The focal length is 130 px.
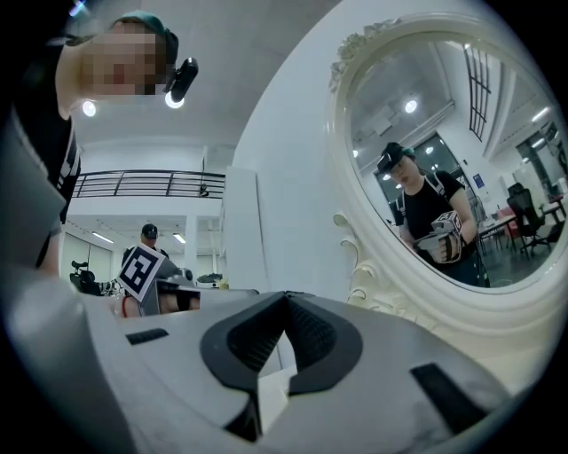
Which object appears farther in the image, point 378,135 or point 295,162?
point 295,162

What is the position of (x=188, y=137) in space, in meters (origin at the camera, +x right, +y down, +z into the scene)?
(-3.092, -2.753, 3.284)

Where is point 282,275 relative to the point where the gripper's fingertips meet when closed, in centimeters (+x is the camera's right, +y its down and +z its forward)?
(-0.7, 21.2, 55.5)

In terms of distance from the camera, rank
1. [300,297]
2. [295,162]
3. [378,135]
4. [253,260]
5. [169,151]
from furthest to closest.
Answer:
[169,151] → [253,260] → [295,162] → [378,135] → [300,297]

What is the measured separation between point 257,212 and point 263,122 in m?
0.852

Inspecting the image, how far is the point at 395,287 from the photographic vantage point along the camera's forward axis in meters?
0.186

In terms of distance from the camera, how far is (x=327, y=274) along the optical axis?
404 mm

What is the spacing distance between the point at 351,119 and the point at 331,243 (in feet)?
1.200

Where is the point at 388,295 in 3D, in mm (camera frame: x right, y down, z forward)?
(190, 133, 193)

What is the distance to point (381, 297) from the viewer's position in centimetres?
20.1

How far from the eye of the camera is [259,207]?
1.012 meters

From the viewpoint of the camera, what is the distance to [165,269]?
0.136 meters

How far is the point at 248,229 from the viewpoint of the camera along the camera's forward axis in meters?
0.917

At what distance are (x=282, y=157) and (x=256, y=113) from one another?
1.180m

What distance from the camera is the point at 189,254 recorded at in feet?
7.677

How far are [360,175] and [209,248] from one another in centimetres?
496.5

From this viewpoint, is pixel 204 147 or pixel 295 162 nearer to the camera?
pixel 295 162

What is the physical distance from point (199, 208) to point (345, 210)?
3.246m

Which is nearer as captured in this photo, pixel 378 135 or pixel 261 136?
pixel 378 135

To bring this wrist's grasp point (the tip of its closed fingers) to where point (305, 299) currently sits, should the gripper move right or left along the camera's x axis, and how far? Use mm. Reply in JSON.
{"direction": "right", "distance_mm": 22}

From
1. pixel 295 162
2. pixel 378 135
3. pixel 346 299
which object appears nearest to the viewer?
pixel 378 135

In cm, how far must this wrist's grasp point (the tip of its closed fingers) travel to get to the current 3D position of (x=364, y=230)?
20.9

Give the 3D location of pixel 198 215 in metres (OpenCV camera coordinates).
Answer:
(-1.946, -0.197, 2.685)

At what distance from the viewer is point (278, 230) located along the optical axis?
2.361ft

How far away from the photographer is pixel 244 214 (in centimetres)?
94.1

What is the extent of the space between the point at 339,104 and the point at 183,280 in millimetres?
519

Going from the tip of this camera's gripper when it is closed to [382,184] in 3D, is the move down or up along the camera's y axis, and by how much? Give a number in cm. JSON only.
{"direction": "up", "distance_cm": 13.6}
